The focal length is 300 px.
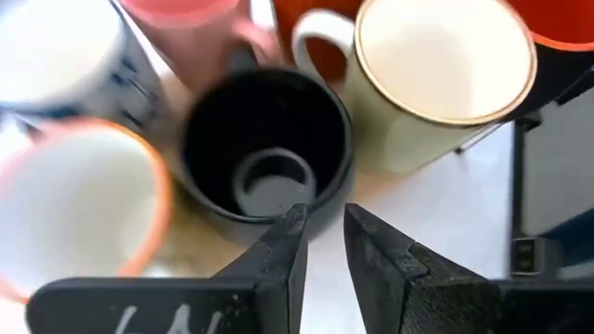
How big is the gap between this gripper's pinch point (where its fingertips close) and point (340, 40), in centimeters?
10.9

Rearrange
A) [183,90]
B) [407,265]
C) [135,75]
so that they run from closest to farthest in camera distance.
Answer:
[407,265], [135,75], [183,90]

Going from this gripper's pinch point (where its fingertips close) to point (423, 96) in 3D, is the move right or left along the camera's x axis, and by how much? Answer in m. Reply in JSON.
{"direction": "right", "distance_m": 0.052}

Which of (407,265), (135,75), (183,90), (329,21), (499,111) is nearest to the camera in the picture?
(407,265)

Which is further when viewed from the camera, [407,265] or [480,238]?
[480,238]

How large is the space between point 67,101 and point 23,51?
1.54 inches

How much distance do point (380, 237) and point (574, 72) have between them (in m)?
0.203

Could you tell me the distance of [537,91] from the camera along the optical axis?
0.200 meters

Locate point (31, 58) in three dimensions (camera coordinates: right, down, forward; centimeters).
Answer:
(-14.5, -6.0, 16.0)

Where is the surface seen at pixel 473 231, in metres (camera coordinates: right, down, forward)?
(0.176, 0.062, 0.300)

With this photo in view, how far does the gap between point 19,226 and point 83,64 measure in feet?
0.291

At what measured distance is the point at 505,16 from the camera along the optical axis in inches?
6.60

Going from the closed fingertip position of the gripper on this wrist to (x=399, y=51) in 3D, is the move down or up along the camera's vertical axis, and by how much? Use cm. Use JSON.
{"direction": "up", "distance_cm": 8.2}

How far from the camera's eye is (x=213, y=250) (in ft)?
0.765

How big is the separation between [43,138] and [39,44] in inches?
2.20

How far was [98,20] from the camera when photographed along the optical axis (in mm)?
170

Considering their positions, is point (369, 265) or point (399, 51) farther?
point (399, 51)

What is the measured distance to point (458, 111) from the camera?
14.7 centimetres

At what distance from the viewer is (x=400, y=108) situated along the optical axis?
0.484ft

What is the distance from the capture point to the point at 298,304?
0.077 meters

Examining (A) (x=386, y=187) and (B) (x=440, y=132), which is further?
(A) (x=386, y=187)

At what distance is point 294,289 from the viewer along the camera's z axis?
0.067m

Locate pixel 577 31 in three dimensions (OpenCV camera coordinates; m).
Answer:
(0.173, -0.086, 0.185)

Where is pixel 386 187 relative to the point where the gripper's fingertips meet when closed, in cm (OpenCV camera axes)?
(7.7, -0.1, 19.1)

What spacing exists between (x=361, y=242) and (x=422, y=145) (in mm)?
111

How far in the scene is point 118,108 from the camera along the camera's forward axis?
192 millimetres

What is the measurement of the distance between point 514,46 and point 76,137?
0.792ft
